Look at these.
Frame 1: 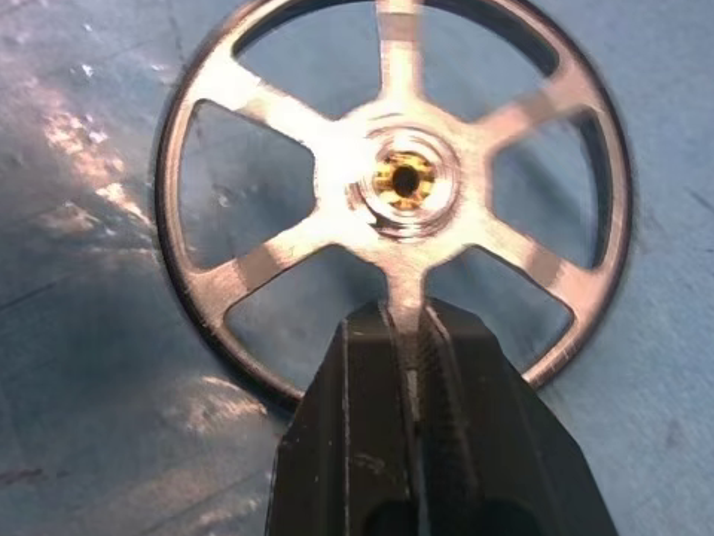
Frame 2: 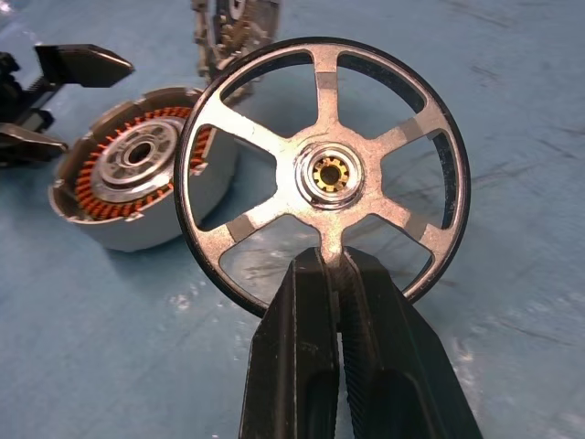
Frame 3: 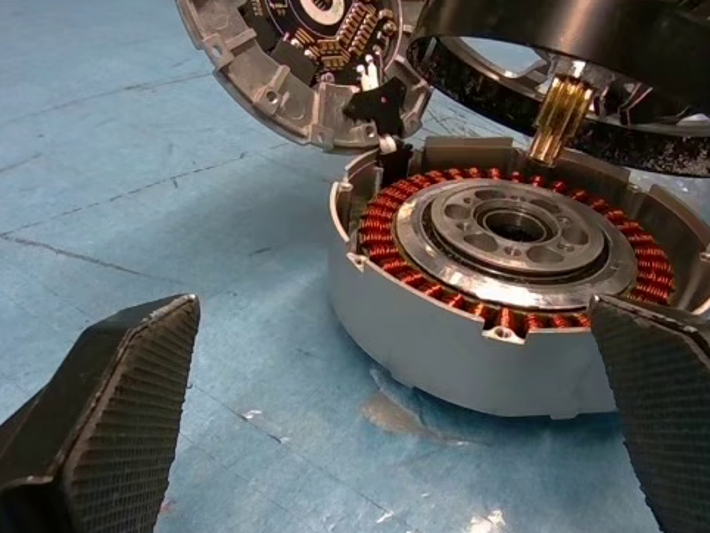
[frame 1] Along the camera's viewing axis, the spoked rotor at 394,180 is 9.6 centimeters out.
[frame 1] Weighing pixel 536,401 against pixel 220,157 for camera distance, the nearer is pixel 536,401.
